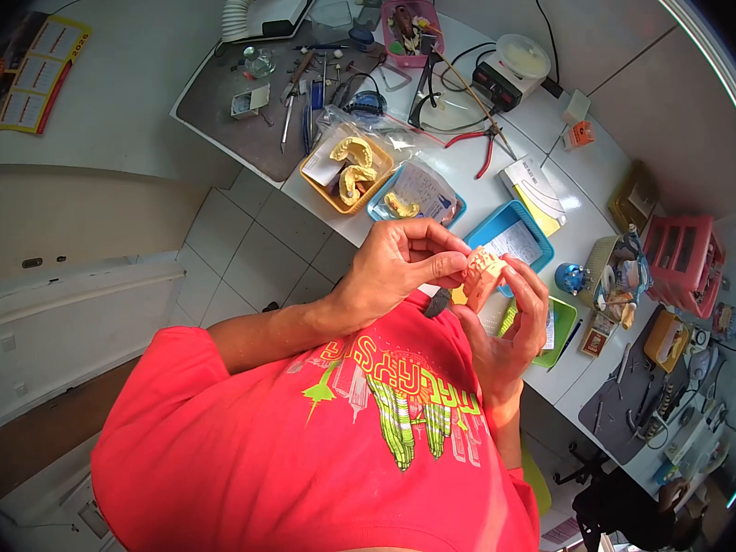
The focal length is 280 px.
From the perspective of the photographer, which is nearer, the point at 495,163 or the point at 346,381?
the point at 346,381

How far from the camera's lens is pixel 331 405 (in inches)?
7.49

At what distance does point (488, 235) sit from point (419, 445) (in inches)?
15.83

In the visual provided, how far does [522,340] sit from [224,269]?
1587 millimetres

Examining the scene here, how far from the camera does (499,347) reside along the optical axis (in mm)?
244

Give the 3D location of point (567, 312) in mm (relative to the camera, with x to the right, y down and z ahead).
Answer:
(411, 70, 472)

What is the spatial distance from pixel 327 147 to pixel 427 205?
204 mm

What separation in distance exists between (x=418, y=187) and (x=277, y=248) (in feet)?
3.709

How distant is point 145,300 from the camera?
131.1cm

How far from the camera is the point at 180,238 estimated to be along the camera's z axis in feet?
4.882

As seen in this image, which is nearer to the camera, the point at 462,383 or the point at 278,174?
the point at 462,383

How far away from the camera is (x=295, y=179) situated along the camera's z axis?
548 mm

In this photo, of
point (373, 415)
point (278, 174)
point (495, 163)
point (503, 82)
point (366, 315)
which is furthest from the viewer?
point (278, 174)

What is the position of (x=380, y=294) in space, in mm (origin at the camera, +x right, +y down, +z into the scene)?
(10, 15, 232)

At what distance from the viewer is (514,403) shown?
11.19 inches

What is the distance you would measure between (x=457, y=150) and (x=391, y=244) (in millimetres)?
354

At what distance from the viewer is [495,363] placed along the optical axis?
24.5 centimetres

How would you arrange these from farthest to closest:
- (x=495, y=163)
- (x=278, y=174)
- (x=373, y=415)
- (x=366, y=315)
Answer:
(x=278, y=174), (x=495, y=163), (x=366, y=315), (x=373, y=415)

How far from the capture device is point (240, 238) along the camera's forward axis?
143.7cm

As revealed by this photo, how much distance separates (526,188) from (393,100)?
309 mm

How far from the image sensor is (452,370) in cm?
32.3

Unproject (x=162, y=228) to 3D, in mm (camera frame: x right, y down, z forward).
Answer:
(-1247, -304, 1379)

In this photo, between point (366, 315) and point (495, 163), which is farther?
point (495, 163)
